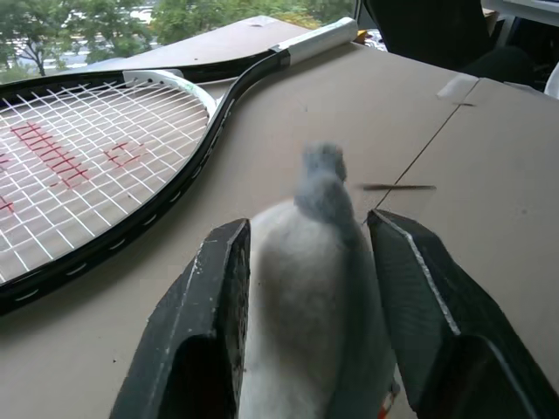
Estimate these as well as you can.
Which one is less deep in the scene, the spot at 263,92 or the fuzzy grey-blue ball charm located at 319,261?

the fuzzy grey-blue ball charm located at 319,261

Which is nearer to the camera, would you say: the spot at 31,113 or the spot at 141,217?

the spot at 141,217

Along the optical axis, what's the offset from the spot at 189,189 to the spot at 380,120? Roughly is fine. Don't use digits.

eight centimetres

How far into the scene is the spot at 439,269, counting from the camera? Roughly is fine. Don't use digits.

seven centimetres

